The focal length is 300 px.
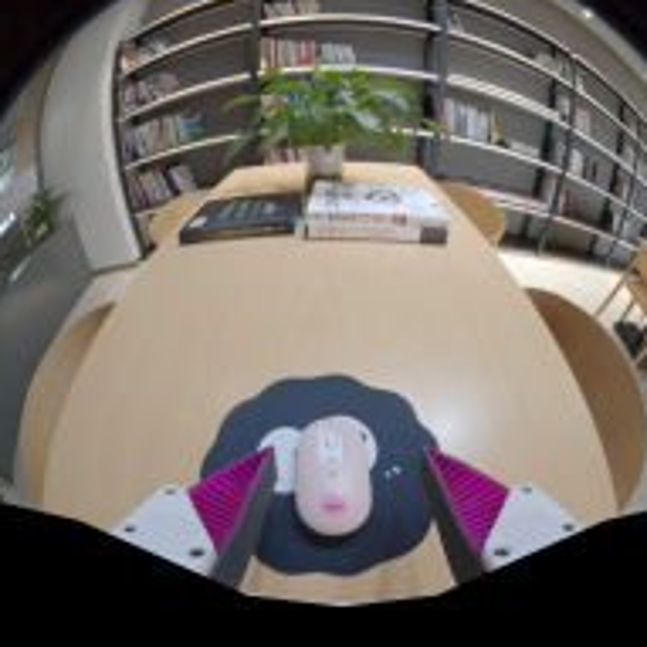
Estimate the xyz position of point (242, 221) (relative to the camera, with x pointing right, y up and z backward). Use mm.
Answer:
(-161, 200, -545)

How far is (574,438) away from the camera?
0.743 ft

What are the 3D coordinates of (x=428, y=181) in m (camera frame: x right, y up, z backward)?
(0.336, 0.473, -0.851)

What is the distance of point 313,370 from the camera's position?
0.319 m

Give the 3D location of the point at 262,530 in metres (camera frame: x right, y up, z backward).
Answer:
(-0.053, -0.168, -0.196)

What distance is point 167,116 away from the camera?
144.4 centimetres

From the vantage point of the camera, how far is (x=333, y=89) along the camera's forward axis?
19.23 inches

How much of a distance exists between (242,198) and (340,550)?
0.705 metres

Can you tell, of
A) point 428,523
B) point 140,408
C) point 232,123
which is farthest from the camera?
point 232,123

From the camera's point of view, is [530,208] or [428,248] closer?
[428,248]

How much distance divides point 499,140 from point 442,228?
197.8 cm

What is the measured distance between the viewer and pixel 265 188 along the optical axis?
0.789 metres

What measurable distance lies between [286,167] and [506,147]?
5.720 feet

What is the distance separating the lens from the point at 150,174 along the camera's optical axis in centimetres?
176.2

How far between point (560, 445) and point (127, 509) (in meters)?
0.463

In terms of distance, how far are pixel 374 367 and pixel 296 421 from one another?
4.16 inches

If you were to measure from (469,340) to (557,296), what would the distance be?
0.995 ft

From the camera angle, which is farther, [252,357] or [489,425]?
[252,357]

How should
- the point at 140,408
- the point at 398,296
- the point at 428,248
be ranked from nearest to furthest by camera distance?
the point at 140,408
the point at 398,296
the point at 428,248

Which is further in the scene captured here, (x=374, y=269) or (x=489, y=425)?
(x=374, y=269)

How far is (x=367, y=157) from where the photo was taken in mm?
1862

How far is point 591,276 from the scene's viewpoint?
1.902 meters

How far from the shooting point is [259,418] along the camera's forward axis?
0.899ft
